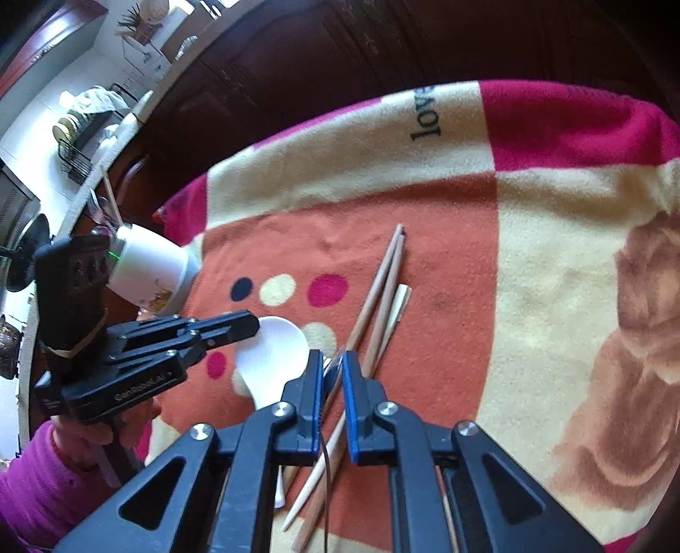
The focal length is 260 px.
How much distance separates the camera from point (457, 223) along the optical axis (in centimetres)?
16.0

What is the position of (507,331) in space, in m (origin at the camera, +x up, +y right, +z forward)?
(-0.022, 0.100, 0.120)

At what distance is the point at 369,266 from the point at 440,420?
0.372 ft

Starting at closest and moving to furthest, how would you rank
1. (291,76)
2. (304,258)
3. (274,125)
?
(304,258) < (291,76) < (274,125)

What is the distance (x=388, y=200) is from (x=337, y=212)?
0.160 ft

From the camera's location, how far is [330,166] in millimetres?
219

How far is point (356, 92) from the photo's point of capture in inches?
18.58

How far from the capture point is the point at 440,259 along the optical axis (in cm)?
15.8

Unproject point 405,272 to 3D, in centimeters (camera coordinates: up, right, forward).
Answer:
(1.3, 5.2, 16.9)

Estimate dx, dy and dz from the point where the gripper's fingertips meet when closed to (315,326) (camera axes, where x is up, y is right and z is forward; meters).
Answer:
(0.011, -0.010, 0.060)

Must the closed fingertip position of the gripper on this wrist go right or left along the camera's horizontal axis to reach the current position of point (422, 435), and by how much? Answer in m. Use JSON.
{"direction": "right", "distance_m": 0.027}

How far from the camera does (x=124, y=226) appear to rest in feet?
0.812

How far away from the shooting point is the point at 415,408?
131 mm

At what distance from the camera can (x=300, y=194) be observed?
245 millimetres

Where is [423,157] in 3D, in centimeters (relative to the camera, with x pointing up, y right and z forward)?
(10.4, 7.4, 17.3)

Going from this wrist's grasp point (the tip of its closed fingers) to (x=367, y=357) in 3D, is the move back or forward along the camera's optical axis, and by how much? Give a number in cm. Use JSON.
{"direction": "forward", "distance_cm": 2.5}

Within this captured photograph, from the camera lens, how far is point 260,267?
0.251 m

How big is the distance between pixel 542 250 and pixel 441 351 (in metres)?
0.093

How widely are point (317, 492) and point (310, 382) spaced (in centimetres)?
10.4

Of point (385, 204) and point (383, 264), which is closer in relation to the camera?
point (383, 264)

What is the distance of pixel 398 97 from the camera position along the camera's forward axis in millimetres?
166

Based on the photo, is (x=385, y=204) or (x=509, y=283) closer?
(x=509, y=283)

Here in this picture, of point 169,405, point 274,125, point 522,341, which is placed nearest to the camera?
point 522,341

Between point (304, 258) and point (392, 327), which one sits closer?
point (392, 327)

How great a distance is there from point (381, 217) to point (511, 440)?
0.178m

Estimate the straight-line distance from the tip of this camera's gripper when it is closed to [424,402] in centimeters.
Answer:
5.9

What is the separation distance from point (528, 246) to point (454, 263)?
0.053 m
